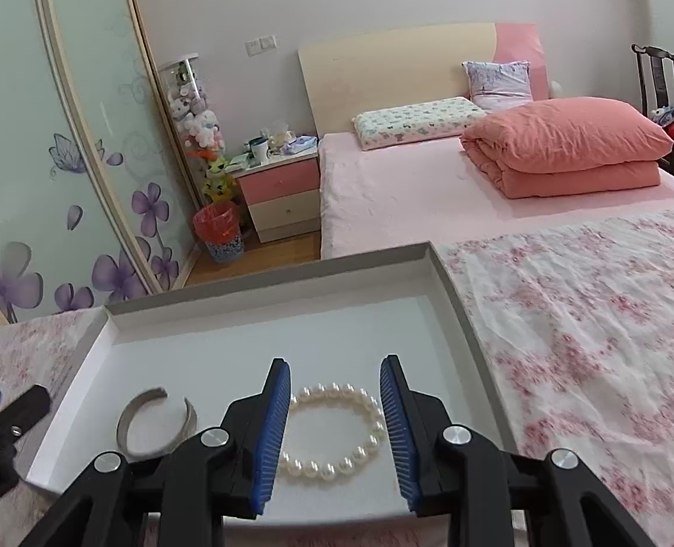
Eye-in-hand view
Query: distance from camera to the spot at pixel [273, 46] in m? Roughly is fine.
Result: 1.8 meters.
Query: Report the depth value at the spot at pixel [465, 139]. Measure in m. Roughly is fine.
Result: 1.4 meters.
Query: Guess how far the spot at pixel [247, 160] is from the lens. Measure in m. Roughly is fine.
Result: 1.9 meters.
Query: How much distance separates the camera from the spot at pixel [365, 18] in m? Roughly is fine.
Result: 1.7 meters.
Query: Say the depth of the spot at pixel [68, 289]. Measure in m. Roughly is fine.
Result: 1.1 meters.
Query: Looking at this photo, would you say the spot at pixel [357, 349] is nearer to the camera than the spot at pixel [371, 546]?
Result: No.
